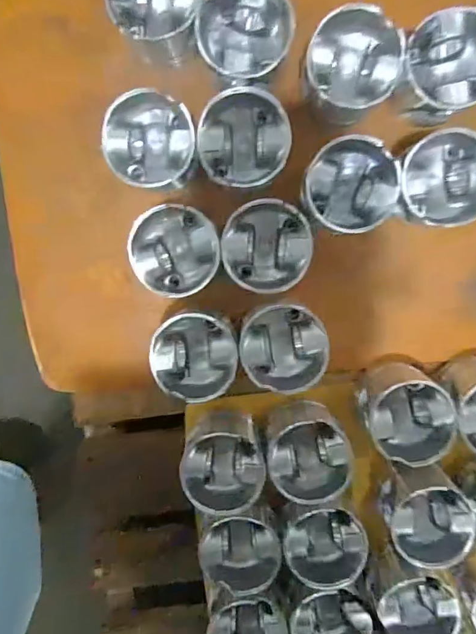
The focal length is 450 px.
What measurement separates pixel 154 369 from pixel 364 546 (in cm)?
28.0

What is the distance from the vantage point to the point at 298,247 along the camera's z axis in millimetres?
430

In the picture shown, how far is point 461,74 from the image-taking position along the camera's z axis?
421 mm

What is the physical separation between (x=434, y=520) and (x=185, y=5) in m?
0.57

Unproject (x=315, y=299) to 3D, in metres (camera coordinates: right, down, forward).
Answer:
(0.090, -0.020, 0.517)

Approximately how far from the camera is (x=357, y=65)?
16.63 inches

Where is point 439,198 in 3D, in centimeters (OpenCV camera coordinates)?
(20.1, -11.9, 44.5)

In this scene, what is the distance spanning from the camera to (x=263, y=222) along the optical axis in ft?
1.49

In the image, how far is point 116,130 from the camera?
16.47 inches

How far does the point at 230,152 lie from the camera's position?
1.469ft

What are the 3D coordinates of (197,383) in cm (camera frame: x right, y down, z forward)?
(-4.2, 6.8, 46.7)

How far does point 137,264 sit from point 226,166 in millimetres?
133

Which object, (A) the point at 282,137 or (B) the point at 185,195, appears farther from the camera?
(B) the point at 185,195

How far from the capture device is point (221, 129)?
409 mm

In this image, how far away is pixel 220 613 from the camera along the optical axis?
0.50 metres

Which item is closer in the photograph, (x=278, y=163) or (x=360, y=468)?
(x=278, y=163)

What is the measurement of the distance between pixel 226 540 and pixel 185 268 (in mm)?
306

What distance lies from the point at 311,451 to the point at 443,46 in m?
0.42

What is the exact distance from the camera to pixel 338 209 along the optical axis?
0.46m

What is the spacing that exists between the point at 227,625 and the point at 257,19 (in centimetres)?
61.7

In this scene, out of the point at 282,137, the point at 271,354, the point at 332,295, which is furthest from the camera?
the point at 332,295

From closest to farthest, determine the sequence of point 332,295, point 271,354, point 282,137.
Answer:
point 282,137, point 271,354, point 332,295
